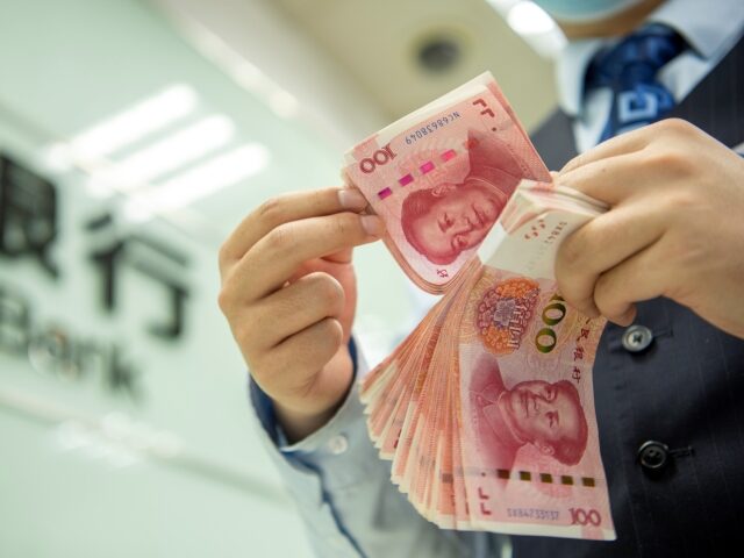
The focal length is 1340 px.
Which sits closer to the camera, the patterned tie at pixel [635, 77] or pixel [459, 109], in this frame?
pixel [459, 109]
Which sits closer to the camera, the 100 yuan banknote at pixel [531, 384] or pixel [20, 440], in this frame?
100 yuan banknote at pixel [531, 384]
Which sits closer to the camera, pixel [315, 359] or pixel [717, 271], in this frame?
pixel [717, 271]
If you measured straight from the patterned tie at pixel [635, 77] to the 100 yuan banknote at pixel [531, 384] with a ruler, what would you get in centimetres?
28.6
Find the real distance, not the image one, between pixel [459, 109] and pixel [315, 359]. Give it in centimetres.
13.6
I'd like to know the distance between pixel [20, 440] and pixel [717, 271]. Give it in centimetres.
67.4
